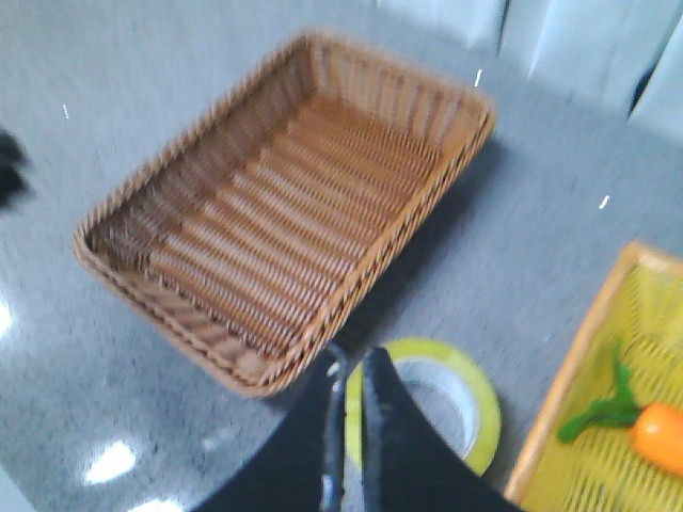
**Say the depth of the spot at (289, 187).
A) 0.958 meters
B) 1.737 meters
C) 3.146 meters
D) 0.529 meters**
D

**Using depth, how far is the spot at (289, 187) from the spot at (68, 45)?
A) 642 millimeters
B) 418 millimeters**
B

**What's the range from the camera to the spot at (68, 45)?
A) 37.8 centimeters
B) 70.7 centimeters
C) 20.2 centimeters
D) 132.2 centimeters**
B

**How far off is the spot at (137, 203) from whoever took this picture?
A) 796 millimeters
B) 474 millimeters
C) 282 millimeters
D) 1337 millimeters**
B

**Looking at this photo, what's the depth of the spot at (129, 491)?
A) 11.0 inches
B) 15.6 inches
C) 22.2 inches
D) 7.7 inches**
B

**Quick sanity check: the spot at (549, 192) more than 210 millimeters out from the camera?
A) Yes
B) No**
A

